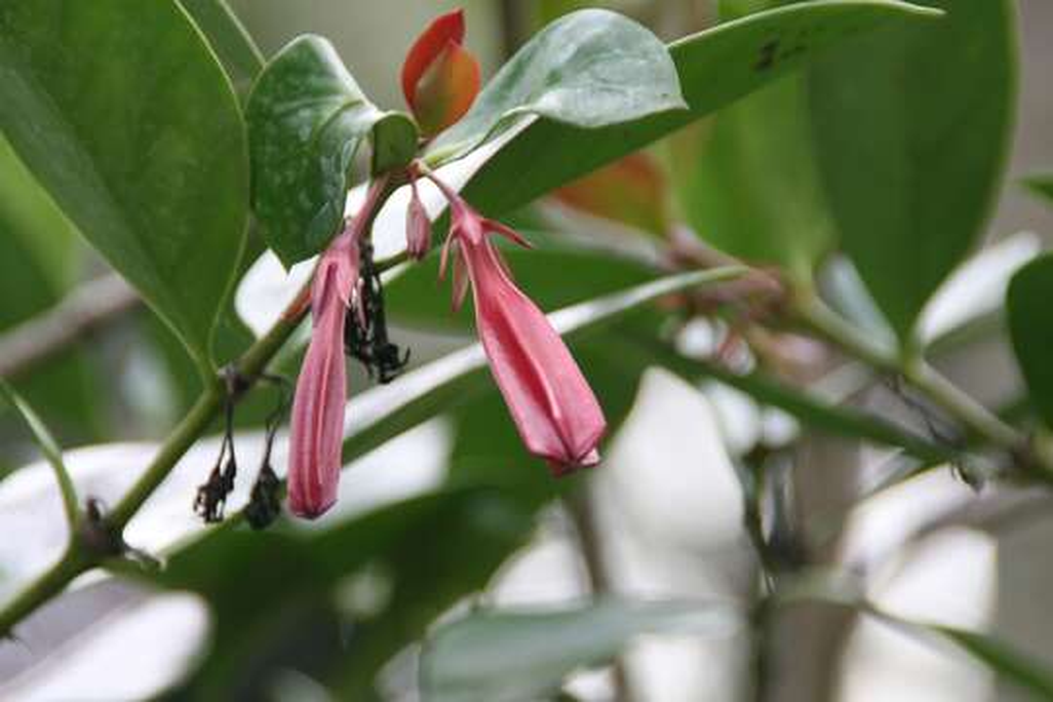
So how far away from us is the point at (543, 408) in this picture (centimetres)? Approx. 25 centimetres
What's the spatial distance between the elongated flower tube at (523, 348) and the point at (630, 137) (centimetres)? Approx. 5 centimetres
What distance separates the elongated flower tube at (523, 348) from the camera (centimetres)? Approx. 26 centimetres
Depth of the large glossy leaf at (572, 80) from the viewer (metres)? Approx. 0.26 metres
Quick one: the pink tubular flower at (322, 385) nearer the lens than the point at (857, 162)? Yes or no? Yes
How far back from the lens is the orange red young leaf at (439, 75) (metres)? Approx. 0.29 metres
